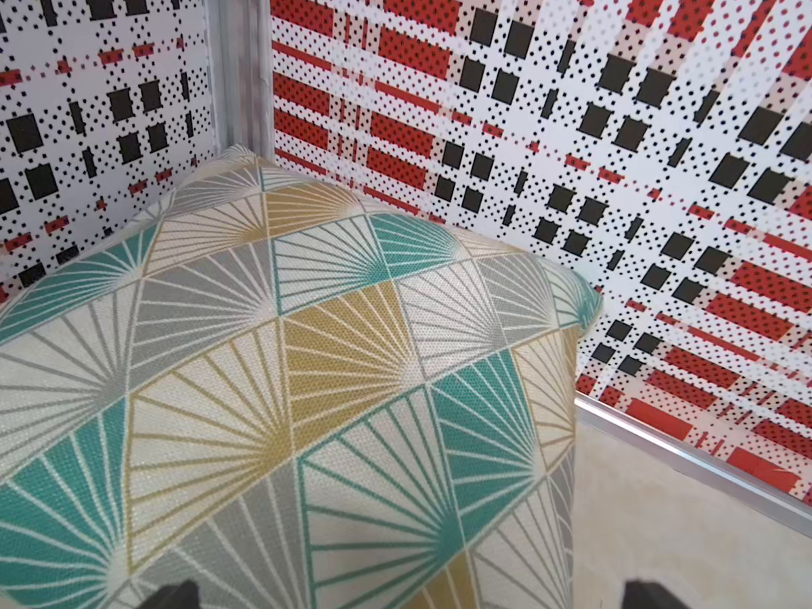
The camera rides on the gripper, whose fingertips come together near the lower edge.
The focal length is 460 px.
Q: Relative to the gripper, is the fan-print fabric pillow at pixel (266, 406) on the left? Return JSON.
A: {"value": true}
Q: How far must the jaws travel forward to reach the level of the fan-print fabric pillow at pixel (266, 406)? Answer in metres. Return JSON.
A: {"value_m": 0.111}
